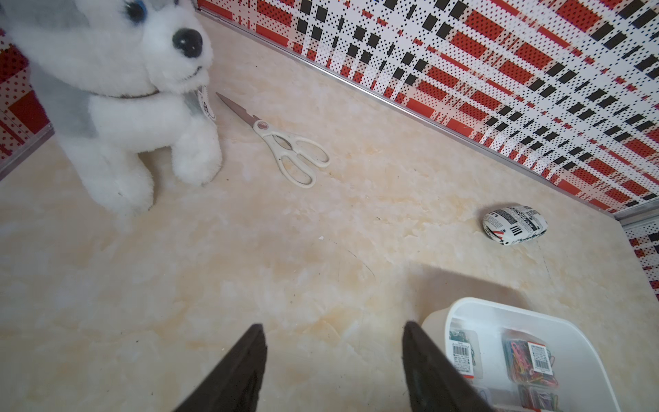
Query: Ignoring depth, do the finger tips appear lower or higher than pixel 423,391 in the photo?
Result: higher
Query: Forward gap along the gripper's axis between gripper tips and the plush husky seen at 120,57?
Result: 10.5 cm
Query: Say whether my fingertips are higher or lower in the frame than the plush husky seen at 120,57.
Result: lower
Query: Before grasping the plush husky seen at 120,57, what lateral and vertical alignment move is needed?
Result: 13.3 cm left, 9.9 cm up
